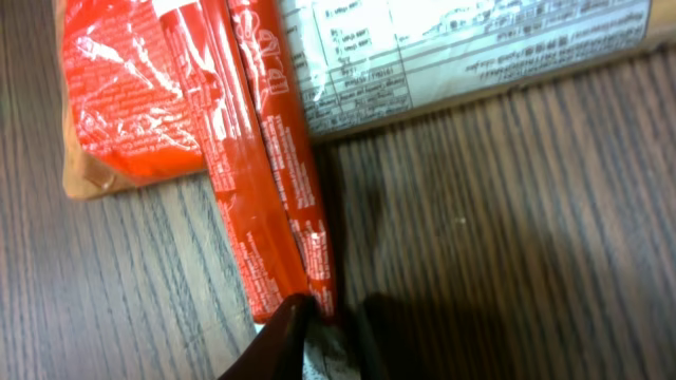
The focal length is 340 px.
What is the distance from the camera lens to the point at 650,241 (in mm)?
83

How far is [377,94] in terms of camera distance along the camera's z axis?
0.081m

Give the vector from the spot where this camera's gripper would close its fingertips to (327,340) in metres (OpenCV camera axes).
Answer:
(-0.002, 0.007, 0.000)

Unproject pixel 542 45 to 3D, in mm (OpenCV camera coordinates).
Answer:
(44, -30, 72)

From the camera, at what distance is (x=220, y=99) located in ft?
0.263

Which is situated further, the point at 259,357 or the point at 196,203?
the point at 196,203

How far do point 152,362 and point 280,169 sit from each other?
0.303 feet

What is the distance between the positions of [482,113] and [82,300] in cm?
15.7

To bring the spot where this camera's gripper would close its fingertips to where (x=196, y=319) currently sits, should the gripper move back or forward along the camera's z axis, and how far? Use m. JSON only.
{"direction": "forward", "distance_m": 0.022}

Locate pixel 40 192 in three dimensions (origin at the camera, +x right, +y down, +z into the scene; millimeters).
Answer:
(-124, 2, 142)

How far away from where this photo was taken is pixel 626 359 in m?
0.082

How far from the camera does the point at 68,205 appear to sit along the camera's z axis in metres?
0.138

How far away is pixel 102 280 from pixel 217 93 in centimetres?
9.7

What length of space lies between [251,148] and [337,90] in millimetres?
25

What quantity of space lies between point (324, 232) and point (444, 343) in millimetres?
46

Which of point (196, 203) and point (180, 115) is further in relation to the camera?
point (196, 203)

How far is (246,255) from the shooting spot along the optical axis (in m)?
0.090

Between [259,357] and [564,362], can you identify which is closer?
[259,357]

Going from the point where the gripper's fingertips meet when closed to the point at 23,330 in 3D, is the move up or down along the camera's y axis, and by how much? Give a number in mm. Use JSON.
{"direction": "down", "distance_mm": 23}

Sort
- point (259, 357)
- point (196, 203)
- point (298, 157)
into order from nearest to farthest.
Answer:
point (259, 357) < point (298, 157) < point (196, 203)

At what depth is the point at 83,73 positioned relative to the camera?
95mm

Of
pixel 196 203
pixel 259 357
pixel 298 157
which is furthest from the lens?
pixel 196 203

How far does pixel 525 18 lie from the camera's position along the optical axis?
0.069 metres

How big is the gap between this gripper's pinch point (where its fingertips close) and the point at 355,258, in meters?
0.017

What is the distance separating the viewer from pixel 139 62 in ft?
0.299

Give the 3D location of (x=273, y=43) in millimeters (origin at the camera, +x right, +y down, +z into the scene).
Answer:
(-14, -32, 76)

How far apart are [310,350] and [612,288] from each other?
7.9cm
